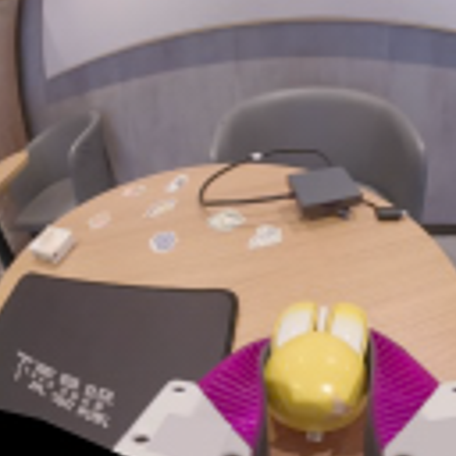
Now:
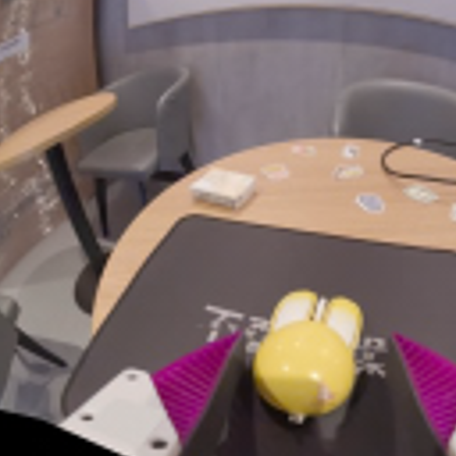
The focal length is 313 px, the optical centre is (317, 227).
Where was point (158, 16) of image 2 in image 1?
[69, 63]
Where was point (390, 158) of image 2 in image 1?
[213, 183]
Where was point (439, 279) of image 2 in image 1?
[190, 327]
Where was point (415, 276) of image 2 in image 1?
[165, 324]
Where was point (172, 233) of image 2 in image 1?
[15, 291]
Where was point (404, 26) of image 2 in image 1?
[295, 32]
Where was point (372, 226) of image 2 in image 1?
[151, 268]
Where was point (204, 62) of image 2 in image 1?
[113, 103]
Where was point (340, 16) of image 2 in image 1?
[230, 34]
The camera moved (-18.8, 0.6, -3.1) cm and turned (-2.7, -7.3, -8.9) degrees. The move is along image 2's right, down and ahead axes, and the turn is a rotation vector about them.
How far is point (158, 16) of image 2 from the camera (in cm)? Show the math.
In image 1: (69, 63)
Lens distortion: too large to triangulate
Depth ≈ 116.9 cm
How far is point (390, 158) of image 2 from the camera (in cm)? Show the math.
In image 1: (213, 183)
Lens distortion: too large to triangulate
Depth ≈ 46.6 cm
